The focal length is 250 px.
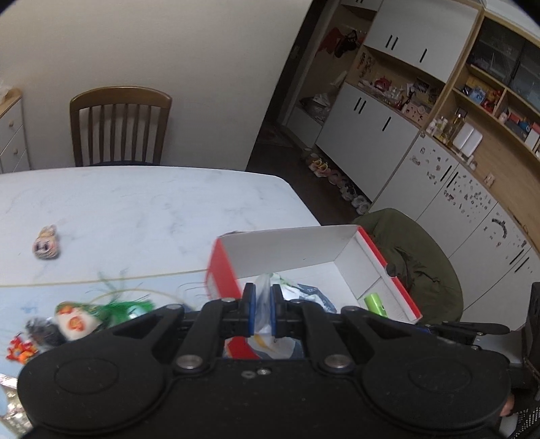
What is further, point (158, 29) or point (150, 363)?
point (158, 29)

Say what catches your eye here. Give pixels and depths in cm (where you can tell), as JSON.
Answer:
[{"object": "plastic bag", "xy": [267, 294]}, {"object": "counter", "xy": [135, 203], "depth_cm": 45.1}]

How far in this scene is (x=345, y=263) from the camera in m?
0.495

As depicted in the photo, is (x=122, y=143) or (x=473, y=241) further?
(x=473, y=241)

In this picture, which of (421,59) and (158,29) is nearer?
(158,29)

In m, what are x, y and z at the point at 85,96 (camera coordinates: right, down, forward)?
(-0.714, -0.532, 0.702)

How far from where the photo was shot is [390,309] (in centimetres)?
39.6

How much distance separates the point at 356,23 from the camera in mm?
2104

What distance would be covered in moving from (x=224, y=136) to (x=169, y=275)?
3.623 feet

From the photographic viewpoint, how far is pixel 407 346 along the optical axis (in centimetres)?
6.0

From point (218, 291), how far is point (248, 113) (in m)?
1.176

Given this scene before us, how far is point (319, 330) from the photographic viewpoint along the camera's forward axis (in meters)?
0.078

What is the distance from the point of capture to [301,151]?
276.0cm

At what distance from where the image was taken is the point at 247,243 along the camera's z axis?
35.5cm

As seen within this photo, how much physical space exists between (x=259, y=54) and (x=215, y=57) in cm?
22.0

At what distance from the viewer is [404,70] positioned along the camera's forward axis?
184.0cm

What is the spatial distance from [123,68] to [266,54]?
68.1cm

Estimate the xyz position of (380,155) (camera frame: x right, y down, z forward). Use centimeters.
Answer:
(100.8, -65.4, 196.7)
